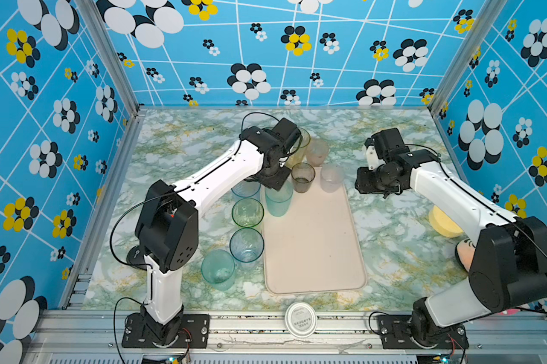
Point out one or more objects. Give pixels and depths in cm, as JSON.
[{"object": "blue glass", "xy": [246, 248], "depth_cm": 86.0}, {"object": "teal glass lowest", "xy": [219, 268], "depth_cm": 83.9}, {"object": "aluminium front rail", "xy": [264, 346], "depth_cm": 73.8}, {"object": "beige plastic tray", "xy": [307, 249], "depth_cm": 87.7}, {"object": "white round lid", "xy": [301, 319], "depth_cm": 71.5}]
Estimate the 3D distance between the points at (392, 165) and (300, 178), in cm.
40.2
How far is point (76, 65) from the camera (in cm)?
92.5
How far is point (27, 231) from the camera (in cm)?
73.0
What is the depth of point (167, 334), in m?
0.653
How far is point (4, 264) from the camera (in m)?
0.670
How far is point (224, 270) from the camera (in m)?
0.847
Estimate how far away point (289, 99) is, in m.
1.254
